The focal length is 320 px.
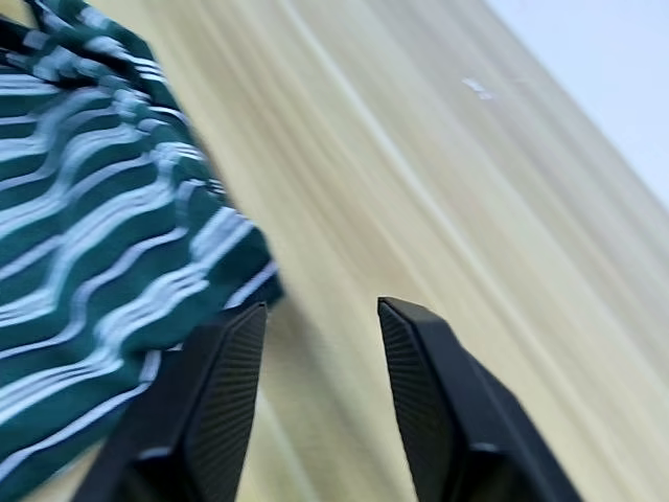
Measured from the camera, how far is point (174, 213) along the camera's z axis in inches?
6.32

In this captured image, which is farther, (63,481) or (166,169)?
(166,169)

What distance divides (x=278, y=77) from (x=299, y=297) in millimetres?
176

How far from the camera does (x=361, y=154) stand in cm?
24.2

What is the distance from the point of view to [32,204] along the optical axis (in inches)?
5.57

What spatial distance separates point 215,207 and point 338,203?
0.264ft

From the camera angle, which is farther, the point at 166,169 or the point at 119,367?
the point at 166,169

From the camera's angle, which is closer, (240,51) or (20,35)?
(20,35)

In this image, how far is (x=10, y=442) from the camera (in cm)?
10.5

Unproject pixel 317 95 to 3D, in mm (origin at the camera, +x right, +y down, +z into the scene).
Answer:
(-13, -137, 250)

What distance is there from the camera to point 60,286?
131 mm

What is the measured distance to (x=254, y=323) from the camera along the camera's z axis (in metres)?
0.09

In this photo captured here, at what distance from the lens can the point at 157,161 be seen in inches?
6.64

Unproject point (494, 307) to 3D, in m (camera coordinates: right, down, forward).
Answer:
(0.115, 0.027, 0.227)

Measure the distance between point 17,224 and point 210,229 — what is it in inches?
3.08

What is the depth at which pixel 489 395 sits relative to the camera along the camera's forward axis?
0.06m

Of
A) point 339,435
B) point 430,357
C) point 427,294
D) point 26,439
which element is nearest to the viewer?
point 430,357

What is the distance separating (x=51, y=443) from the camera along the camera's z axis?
0.364ft

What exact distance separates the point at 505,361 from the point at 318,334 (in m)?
0.13

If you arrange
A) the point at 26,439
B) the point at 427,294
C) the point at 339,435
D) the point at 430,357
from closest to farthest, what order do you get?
the point at 430,357, the point at 26,439, the point at 339,435, the point at 427,294

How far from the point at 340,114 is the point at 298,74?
0.149 feet

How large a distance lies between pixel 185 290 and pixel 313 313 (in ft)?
0.21

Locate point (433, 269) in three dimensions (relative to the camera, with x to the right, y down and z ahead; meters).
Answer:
(0.069, -0.001, 0.220)
